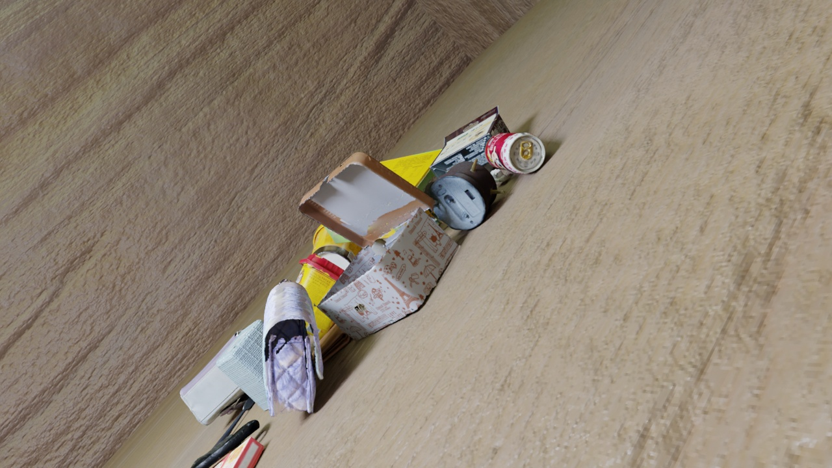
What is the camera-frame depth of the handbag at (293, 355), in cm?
79.9
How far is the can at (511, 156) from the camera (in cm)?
82.2
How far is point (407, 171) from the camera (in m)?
1.018
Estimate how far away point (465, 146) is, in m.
0.939
